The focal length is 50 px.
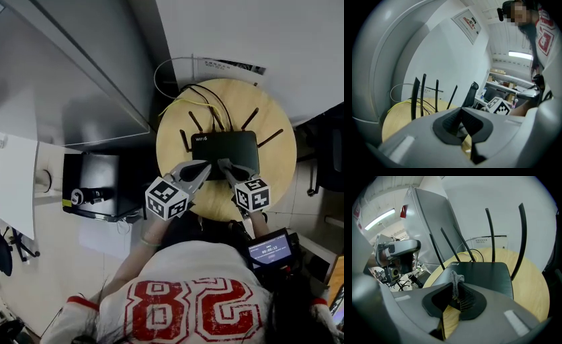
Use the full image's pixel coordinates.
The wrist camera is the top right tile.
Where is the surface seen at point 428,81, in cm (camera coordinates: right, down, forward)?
(-27.6, -1.5, 42.4)

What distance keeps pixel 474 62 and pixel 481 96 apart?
1169 millimetres

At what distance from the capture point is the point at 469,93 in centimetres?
108.1

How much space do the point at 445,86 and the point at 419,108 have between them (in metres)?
0.35

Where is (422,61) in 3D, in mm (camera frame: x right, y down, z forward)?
(-295, -177, 339)

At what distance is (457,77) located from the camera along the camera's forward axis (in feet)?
2.07

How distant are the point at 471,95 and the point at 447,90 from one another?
0.76 m

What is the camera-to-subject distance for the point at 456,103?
2.576ft

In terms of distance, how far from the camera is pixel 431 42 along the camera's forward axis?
32.5cm

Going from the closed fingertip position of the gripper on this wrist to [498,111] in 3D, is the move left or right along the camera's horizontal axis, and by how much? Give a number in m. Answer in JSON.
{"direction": "right", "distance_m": 0.116}

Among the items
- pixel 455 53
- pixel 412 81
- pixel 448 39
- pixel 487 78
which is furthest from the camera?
pixel 487 78

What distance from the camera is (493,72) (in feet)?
5.24

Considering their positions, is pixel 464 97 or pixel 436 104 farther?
pixel 464 97

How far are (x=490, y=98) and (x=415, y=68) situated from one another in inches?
69.05

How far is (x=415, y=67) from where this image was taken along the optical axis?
0.32 m

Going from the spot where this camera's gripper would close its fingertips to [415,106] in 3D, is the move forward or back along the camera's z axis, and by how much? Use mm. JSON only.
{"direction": "back", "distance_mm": 20}

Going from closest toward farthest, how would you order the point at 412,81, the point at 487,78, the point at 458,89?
1. the point at 412,81
2. the point at 458,89
3. the point at 487,78

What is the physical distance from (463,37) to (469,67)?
0.41 metres

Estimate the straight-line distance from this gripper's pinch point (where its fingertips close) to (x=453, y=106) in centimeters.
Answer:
41.6

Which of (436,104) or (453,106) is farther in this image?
(453,106)

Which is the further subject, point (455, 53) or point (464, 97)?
point (464, 97)

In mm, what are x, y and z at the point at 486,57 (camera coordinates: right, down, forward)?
(1013, -920, 1523)

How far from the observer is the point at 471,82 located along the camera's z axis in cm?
87.3

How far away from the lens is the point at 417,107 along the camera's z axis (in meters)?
0.23

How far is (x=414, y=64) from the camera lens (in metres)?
0.30

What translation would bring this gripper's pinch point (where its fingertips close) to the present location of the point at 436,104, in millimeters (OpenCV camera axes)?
(-115, 51, 110)

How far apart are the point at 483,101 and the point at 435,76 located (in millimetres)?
1351
